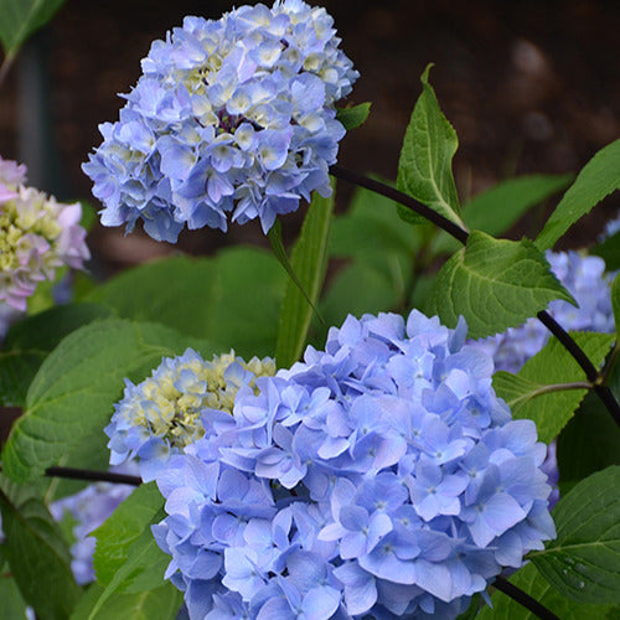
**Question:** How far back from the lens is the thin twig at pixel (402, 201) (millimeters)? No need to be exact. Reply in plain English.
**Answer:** About 715 mm from the camera.

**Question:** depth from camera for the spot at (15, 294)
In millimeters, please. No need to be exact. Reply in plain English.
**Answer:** Roughly 850 mm from the viewpoint.

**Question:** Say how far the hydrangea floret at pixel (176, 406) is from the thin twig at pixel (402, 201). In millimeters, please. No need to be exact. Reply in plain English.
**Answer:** Looks like 141 mm.

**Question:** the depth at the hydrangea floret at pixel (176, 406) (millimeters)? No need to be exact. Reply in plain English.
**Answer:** I'd say 699 mm.

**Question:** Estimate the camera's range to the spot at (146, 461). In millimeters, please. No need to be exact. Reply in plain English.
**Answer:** Depth: 697 mm.

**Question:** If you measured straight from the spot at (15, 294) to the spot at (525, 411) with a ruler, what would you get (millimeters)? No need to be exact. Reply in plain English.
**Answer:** It's about 291 mm.

